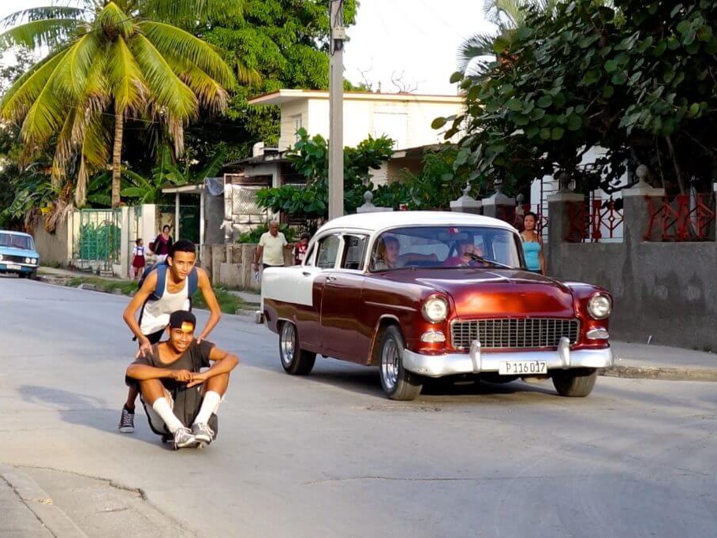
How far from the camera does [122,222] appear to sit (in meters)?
45.2

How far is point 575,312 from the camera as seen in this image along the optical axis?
12.1 m

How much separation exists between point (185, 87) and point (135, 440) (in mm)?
31226

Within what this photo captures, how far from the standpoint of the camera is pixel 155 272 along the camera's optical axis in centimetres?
1006

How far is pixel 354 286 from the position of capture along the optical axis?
13.0 meters

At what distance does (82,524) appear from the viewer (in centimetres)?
689

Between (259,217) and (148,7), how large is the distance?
25.8 ft

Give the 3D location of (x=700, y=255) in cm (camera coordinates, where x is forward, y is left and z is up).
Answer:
(1736, -472, 19)

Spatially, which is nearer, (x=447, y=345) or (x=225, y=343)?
(x=447, y=345)

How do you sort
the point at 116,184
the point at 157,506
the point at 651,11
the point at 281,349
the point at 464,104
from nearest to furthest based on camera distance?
the point at 157,506
the point at 281,349
the point at 651,11
the point at 464,104
the point at 116,184

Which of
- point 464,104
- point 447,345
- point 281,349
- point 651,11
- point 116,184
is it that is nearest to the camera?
point 447,345

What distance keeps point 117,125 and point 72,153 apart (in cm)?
430

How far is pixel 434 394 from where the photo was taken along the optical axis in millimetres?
12877

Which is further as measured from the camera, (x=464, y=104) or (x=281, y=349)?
(x=464, y=104)

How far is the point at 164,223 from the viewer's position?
45.6 metres

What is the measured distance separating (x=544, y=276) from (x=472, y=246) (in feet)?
2.78

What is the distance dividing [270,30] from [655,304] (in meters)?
32.3

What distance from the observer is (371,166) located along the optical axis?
98.9ft

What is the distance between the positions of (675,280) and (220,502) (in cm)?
1177

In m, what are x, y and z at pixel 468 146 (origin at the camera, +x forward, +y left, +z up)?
(20.61, -1.79, 2.01)

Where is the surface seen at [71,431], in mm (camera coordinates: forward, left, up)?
(10314, 2354, -1335)

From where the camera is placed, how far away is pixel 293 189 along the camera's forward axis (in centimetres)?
3040
